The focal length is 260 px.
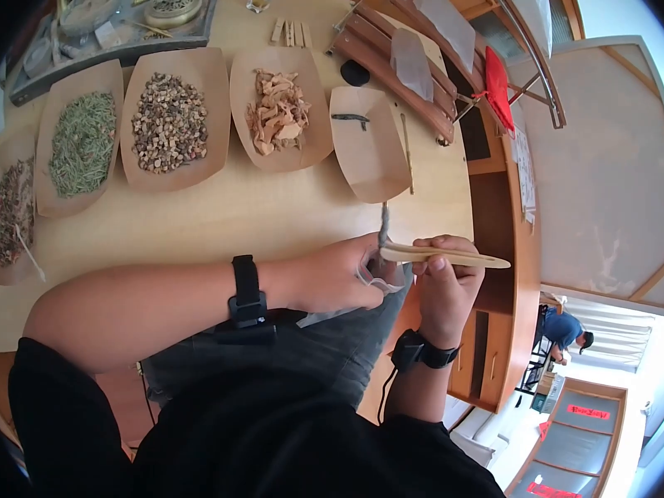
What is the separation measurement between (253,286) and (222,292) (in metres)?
0.029

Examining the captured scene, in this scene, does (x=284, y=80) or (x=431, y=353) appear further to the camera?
(x=431, y=353)

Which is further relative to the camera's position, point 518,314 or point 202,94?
point 518,314

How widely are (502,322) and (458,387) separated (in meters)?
0.407

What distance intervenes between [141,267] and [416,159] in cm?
43.9

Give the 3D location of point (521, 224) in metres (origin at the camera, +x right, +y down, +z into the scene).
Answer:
(0.579, -0.076, 0.618)

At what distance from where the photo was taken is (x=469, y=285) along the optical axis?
0.272 metres

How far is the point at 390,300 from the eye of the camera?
0.534 metres

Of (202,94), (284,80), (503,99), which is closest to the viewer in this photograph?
(202,94)

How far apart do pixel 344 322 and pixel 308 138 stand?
36.0 centimetres

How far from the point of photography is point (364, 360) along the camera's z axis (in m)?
0.505

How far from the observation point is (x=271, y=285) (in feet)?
0.775

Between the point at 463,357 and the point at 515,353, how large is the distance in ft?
0.722

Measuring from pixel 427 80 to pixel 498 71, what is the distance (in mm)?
145

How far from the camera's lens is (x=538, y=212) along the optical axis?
30.11 inches

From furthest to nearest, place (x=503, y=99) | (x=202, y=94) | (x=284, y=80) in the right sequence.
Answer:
(x=503, y=99) → (x=284, y=80) → (x=202, y=94)

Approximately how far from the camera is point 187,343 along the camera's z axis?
0.348 metres

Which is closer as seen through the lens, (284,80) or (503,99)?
(284,80)

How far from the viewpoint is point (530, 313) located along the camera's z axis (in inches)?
30.71

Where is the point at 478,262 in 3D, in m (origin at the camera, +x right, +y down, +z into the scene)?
(0.167, 0.015, 0.256)

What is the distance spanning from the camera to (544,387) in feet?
5.127

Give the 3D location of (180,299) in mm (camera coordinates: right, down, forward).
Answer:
(-142, 47, 204)

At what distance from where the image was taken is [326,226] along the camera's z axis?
0.332 m
